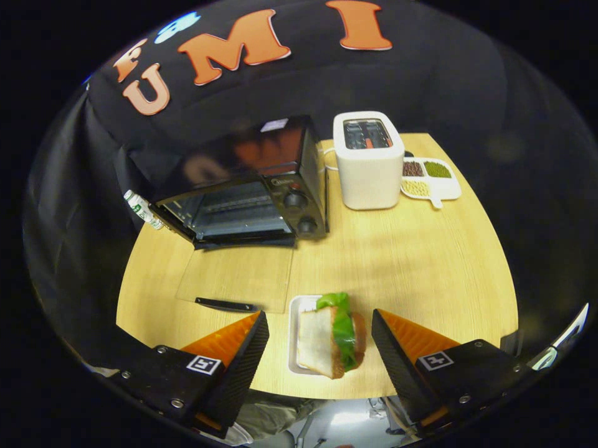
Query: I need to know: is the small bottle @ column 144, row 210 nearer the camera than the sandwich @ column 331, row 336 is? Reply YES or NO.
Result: NO.
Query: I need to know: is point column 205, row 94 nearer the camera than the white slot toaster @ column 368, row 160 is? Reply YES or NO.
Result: NO.
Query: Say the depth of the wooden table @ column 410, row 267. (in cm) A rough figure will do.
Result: Looks like 32 cm.
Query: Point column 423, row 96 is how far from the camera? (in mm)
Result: Depth: 465 mm.
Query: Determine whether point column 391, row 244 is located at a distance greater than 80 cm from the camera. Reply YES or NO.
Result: NO.
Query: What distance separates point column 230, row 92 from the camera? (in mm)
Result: 542 mm or so.
